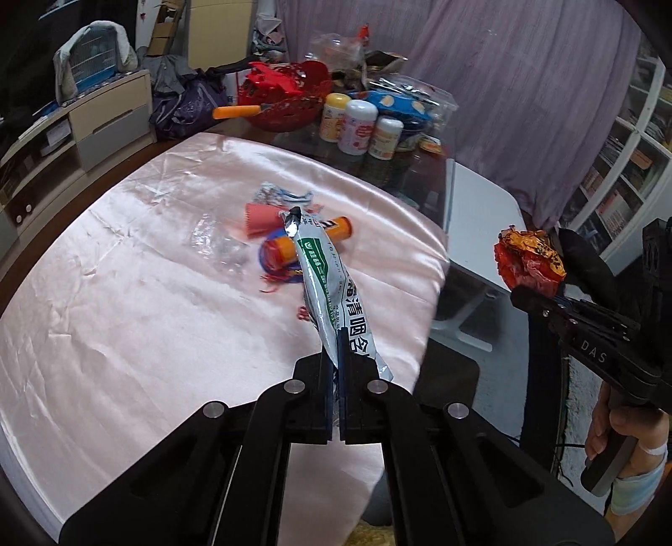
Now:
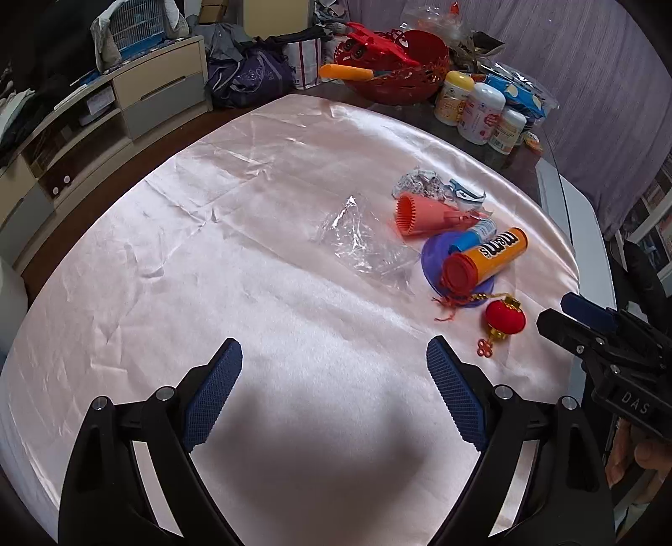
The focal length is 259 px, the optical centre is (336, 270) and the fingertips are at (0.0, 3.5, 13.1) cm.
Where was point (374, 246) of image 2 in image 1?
[216, 244]
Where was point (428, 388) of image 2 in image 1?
[248, 339]
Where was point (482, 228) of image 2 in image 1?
[305, 221]
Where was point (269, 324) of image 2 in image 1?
[151, 298]
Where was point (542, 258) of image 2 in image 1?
[393, 242]
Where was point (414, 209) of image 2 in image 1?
[248, 214]
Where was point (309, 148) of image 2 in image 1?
[198, 179]
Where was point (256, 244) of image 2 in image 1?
[151, 249]
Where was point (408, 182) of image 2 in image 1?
[256, 195]
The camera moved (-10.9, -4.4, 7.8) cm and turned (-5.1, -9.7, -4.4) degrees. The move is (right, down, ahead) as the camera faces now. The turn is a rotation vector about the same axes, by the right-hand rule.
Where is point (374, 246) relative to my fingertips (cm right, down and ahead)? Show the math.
In image 1: (216, 244)
Lens distortion: too large to triangulate
Depth ~ 21.6 cm
Right of the camera = (x - centre x) * depth / focal length = (374 - 336) * 21.6 / 259 = 3.2 cm
Down from the camera = (y - centre y) * depth / focal length = (246 - 270) * 21.6 / 259 = -2.0 cm
From the fingertips = (right, down, depth) - fingertips = (3.2, -2.0, 21.6) - (0.0, 3.5, 13.1) = (3.2, -5.5, 8.5) cm
Between the fingers? no
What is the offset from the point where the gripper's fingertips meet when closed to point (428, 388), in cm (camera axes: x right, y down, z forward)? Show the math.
In image 1: (248, 339)
Lens distortion: too large to triangulate
Depth ~ 16.0 cm
Right of the camera ~ 6.4 cm
Down from the camera ~ 8.3 cm
From the fingertips = (right, down, depth) - fingertips = (6.4, 8.3, 16.0) - (0.0, 3.5, 13.1) = (6.4, 4.8, 2.9) cm
Between the fingers? no
